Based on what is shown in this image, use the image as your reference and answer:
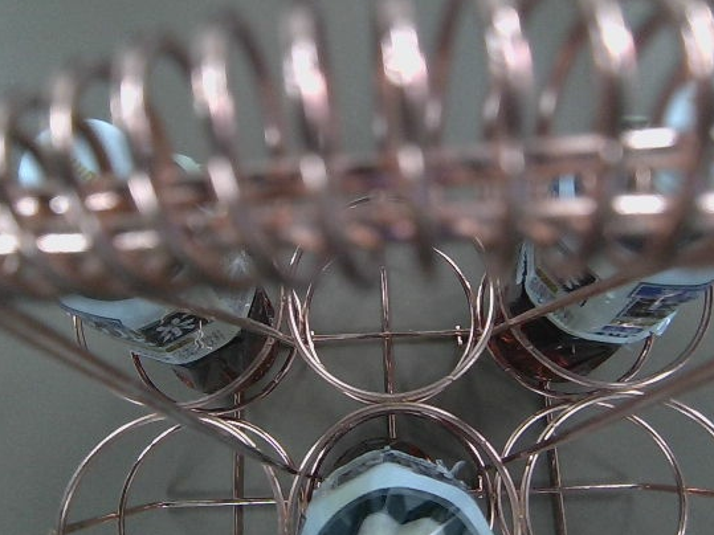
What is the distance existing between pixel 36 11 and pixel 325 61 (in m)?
0.211

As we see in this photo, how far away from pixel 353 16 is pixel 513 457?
302 millimetres

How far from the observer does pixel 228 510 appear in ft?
1.107

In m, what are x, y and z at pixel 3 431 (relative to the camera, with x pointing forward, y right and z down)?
(0.353, -0.203, 0.094)

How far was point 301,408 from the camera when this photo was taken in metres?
0.351

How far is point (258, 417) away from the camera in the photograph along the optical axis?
351mm

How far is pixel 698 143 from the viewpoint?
15.0cm

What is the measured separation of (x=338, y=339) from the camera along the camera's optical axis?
1.188 feet

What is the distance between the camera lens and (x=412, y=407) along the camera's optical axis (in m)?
0.331

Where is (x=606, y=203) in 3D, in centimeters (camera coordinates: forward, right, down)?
(14.9, 6.0, -1.5)

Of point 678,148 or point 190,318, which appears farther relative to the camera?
point 190,318

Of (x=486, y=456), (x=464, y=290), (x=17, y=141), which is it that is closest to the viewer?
(x=17, y=141)

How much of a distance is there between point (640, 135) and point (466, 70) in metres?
0.275

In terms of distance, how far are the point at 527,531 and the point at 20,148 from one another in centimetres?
29.8

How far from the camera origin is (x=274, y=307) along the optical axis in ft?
1.185

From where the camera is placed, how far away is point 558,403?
34.6 centimetres

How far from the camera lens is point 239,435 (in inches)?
13.44

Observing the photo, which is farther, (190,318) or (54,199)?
(190,318)

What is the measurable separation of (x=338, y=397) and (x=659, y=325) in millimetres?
178

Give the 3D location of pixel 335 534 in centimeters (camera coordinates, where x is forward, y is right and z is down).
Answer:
(17.5, -0.6, 7.6)

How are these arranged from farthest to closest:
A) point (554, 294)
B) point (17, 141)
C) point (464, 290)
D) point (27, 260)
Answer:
point (464, 290)
point (554, 294)
point (17, 141)
point (27, 260)

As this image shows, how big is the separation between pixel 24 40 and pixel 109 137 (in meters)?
0.316
